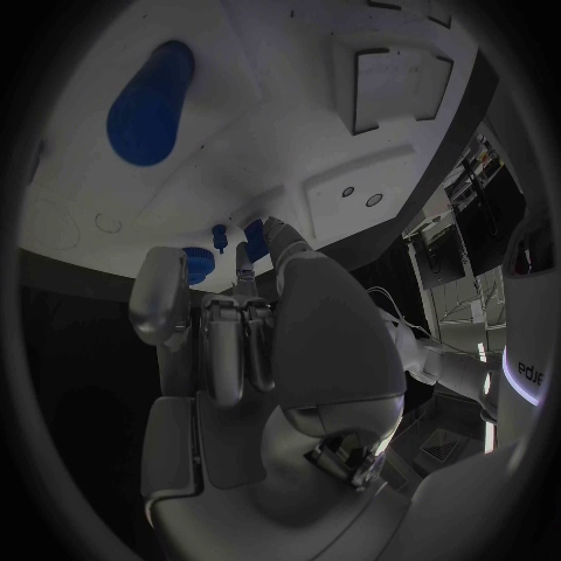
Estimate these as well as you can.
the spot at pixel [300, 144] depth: 9 cm
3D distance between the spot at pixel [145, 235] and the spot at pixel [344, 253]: 37 cm
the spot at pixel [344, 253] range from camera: 35 cm
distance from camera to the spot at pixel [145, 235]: 11 cm
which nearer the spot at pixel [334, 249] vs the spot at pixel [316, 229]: The spot at pixel [316, 229]
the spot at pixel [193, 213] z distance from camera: 12 cm
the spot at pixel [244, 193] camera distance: 12 cm
